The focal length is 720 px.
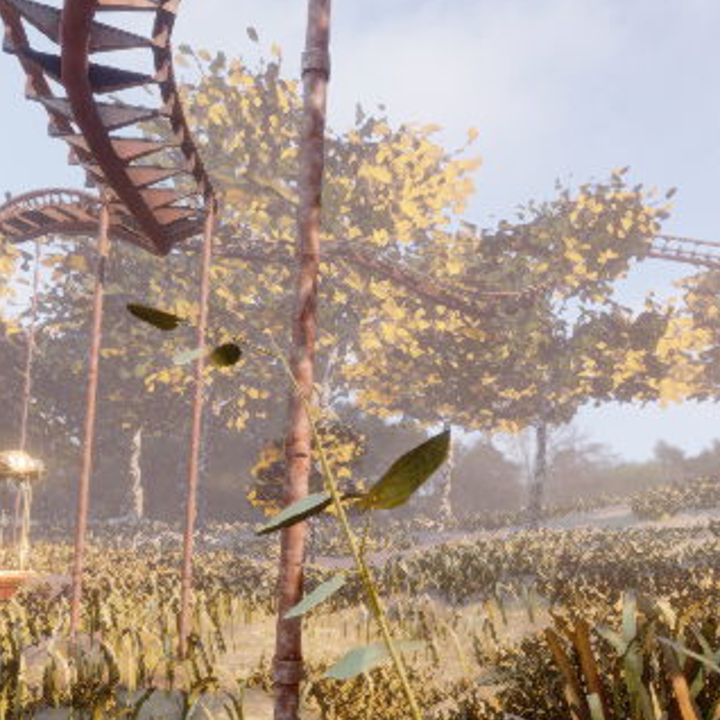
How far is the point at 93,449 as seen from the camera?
208 feet

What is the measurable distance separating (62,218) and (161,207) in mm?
11277

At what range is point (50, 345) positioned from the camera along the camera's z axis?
65.5 meters

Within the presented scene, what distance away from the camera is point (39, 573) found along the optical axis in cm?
2968

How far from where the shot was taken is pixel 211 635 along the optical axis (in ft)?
47.6

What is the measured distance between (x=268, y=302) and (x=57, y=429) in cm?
2278

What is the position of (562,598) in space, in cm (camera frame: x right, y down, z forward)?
(460, 550, 1610)

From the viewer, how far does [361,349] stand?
6531 centimetres

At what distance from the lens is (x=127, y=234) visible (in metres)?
20.0

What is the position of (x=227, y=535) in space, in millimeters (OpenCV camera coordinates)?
(-13124, 17383, 68574)

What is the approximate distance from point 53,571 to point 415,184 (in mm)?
43247

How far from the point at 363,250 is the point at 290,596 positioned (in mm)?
47922

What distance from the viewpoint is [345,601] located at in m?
20.4

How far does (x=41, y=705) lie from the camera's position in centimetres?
1006

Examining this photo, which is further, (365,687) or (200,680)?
(365,687)

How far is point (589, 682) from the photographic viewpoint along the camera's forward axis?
352 centimetres

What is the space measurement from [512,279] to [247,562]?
78.1ft

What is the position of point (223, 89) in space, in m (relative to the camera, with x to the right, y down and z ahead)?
(-11.40, -21.24, 63.27)

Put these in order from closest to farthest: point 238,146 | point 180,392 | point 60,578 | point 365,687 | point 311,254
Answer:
point 311,254 → point 365,687 → point 60,578 → point 238,146 → point 180,392

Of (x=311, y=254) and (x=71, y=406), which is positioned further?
(x=71, y=406)

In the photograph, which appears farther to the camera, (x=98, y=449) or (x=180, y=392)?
(x=180, y=392)

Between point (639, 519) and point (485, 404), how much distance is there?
1166cm

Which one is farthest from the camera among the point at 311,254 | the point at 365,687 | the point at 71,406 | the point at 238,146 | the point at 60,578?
the point at 238,146
